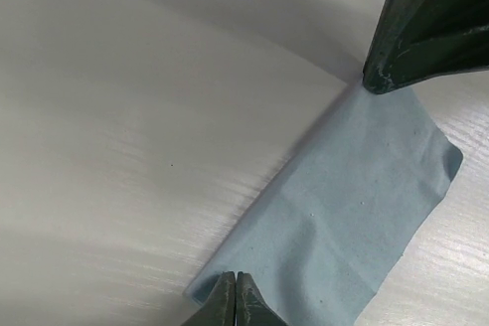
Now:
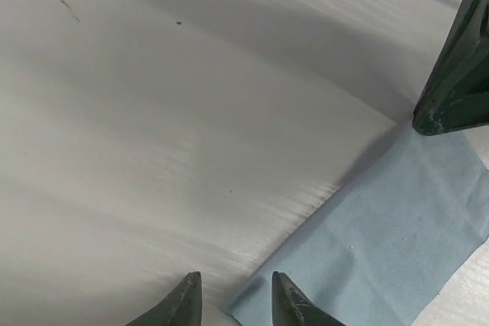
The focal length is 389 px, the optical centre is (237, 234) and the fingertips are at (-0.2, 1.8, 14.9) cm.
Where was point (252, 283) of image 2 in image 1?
[215, 264]
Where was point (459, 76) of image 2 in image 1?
[404, 23]
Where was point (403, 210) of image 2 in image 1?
[358, 173]
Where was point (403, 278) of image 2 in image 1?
[365, 243]
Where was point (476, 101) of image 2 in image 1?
[423, 50]
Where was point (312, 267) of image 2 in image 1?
[274, 240]
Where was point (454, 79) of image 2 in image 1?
[399, 26]
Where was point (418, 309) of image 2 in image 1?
[384, 272]
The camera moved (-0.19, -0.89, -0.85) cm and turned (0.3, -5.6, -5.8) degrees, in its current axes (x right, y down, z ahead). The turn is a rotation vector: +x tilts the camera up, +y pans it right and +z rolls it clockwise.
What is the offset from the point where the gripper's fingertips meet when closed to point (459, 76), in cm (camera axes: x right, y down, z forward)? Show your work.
Match in image 1: (404, 23)
Lens distortion: small
With the camera's turn undone = (404, 23) rotated by (-0.3, 5.6, 5.8) degrees = (472, 36)
Disparity in y = 36 - 76 = -40 px
Pixels from centre = 36 - 234 = -198 px
Depth = (focal length × move down - pixels from centre × move ahead) / disparity = (389 × (-0.89) - (-198) × (-0.85)) / (-40) = (-346.21 - 168.3) / (-40) = -514.51 / (-40) = 12.9 cm
Right of the camera = (x - centre x) × depth / focal length = (459 - 237) × 12.9 / 389 = 7.4 cm
Down from the camera = (y - centre y) × depth / focal length = (76 - 234) × 12.9 / 389 = -5.2 cm
From the fingertips = (right, down, depth) - fingertips = (7.4, -5.2, 12.9) - (-0.2, 1.8, 14.9) = (7.6, -7.0, -2.0) cm
Would closing now pinch that exact spot? no
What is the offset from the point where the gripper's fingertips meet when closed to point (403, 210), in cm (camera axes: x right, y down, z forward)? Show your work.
Match in image 1: (358, 173)
Lens distortion: small
With the camera's turn undone = (358, 173) rotated by (-0.3, 5.6, 5.8) degrees = (407, 188)
Disparity in y = 188 - 210 = -22 px
Pixels from centre = 188 - 234 = -46 px
Depth = (focal length × move down - pixels from centre × move ahead) / disparity = (389 × (-0.89) - (-46) × (-0.85)) / (-22) = (-346.21 - 39.1) / (-22) = -385.31 / (-22) = 17.5 cm
Right of the camera = (x - centre x) × depth / focal length = (403 - 237) × 17.5 / 389 = 7.5 cm
Down from the camera = (y - centre y) × depth / focal length = (210 - 234) × 17.5 / 389 = -1.1 cm
From the fingertips = (right, down, depth) - fingertips = (7.5, -1.1, 17.5) - (-0.2, 1.8, 14.9) = (7.7, -2.9, 2.6) cm
Would closing now pinch that exact spot? no
